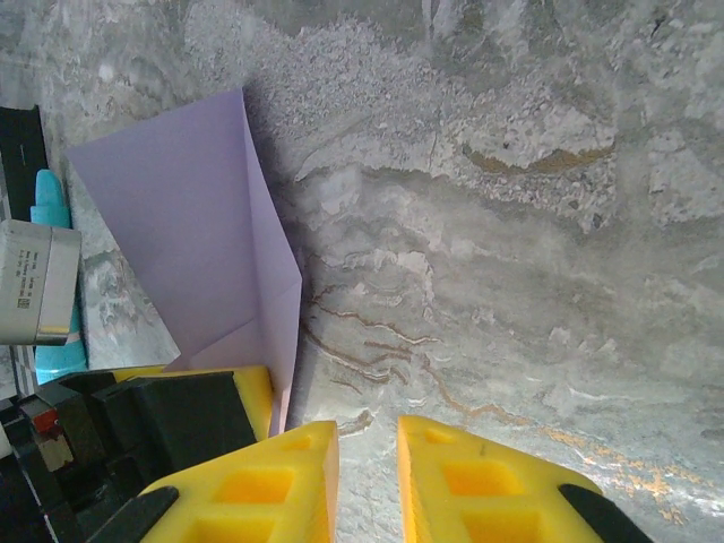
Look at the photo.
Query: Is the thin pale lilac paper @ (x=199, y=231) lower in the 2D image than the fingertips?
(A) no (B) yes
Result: A
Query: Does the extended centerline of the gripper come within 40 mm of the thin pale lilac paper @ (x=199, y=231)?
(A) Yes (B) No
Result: B
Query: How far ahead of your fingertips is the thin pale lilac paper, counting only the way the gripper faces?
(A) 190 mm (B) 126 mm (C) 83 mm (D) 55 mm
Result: B
